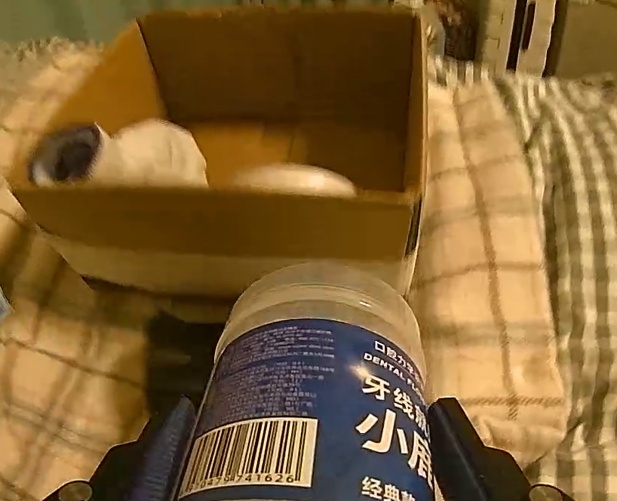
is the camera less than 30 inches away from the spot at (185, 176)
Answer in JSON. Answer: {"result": true}
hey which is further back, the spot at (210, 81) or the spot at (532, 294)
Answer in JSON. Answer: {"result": "spot at (210, 81)"}
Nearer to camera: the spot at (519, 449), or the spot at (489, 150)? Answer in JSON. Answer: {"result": "spot at (519, 449)"}
